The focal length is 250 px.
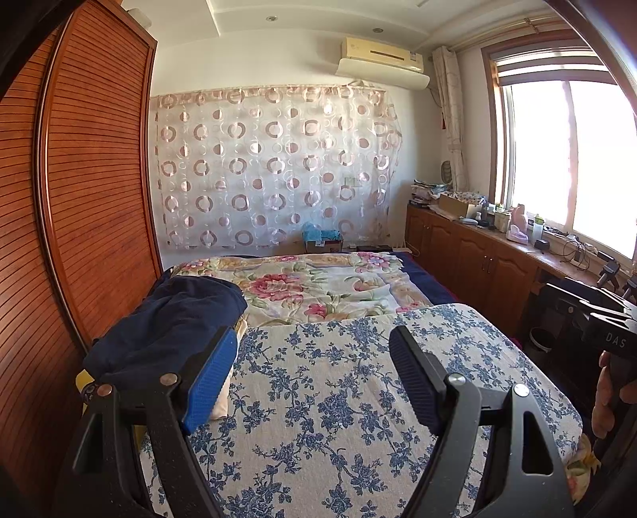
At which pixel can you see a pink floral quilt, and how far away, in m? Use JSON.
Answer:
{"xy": [319, 283], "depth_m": 1.223}

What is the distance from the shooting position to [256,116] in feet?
5.593

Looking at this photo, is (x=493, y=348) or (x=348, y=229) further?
(x=348, y=229)

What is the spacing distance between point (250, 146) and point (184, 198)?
70.9cm

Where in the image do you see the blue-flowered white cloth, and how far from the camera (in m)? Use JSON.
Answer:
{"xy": [339, 399], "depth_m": 0.308}

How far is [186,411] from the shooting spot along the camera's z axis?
6.2cm

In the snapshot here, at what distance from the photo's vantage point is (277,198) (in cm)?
200.5

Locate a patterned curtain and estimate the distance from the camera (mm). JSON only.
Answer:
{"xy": [271, 167], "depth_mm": 1897}

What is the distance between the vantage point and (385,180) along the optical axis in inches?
81.58

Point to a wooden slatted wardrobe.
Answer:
(80, 199)

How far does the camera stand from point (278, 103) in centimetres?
169.3

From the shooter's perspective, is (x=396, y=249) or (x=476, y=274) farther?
(x=396, y=249)

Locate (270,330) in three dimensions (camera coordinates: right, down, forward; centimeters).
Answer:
(-7.7, 11.7, 45.3)

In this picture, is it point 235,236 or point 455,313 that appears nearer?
point 455,313

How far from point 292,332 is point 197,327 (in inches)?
7.91

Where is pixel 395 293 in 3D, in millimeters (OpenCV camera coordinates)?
(394, 120, 1112)

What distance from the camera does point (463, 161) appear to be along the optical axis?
69.41 inches

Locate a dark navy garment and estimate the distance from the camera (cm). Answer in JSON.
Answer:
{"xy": [167, 323], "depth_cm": 28.5}

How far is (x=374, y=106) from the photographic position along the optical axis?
180.2 cm

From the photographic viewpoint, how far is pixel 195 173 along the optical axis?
1.783 m

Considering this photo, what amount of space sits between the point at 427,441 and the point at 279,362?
0.256m

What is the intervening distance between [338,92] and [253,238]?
150.5 cm
